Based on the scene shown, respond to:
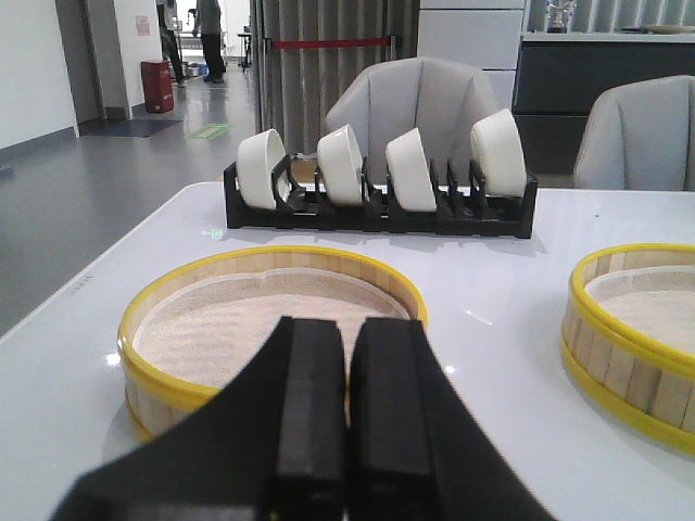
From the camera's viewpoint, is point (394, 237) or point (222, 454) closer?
point (222, 454)

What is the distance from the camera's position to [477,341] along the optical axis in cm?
47.1

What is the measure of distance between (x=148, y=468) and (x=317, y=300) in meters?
0.420

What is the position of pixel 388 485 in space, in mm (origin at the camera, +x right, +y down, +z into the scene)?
(5, 33, 71)

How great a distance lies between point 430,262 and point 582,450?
301 millimetres

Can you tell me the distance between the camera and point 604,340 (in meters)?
0.380

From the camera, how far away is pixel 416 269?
1.986 feet

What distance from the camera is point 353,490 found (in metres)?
0.073

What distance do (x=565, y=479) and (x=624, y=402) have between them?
79 millimetres

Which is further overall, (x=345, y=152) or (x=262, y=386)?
(x=345, y=152)

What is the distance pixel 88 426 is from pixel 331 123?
3.899 feet

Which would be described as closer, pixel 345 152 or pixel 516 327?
pixel 516 327

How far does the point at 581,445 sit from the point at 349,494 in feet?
1.109

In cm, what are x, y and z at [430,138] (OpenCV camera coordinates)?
(23.1, -27.6, 149.9)

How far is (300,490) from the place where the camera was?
0.070 m

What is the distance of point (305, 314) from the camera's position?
0.464 m

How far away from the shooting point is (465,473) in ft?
0.233

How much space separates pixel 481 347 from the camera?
46.2 cm

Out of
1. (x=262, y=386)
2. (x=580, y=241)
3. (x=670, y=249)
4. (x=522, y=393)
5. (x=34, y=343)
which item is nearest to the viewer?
(x=262, y=386)

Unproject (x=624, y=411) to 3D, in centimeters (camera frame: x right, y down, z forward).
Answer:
(19.1, 12.1, 37.0)

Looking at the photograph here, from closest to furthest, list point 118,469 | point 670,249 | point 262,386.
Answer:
point 118,469 → point 262,386 → point 670,249

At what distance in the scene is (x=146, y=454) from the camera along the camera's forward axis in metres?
0.069
